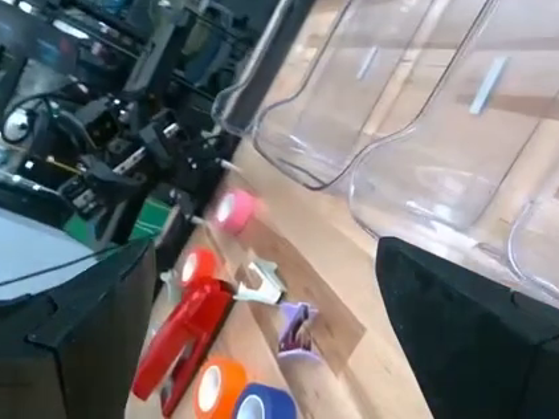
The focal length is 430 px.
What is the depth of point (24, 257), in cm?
302.3
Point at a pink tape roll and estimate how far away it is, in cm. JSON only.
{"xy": [233, 212], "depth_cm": 56.9}
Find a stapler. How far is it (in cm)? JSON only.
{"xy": [180, 344], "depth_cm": 50.9}
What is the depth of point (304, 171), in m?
0.495
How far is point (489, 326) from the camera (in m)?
0.068
